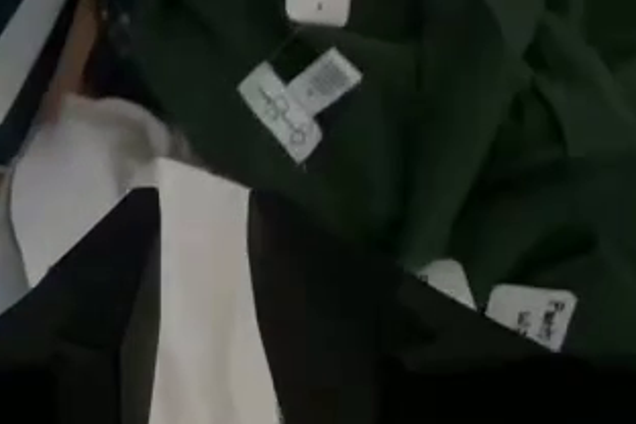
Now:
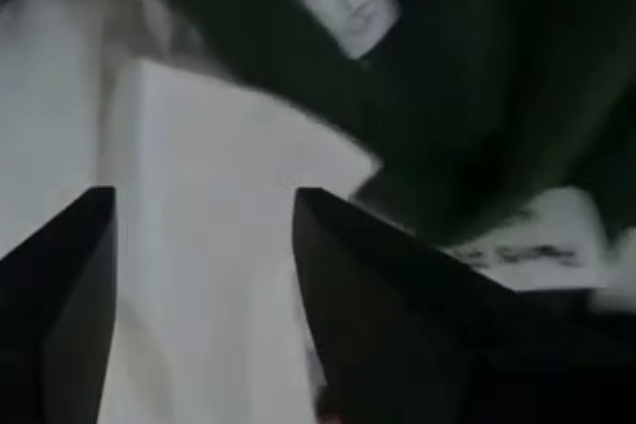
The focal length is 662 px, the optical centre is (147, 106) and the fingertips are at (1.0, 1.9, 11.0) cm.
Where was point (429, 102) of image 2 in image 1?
[347, 194]
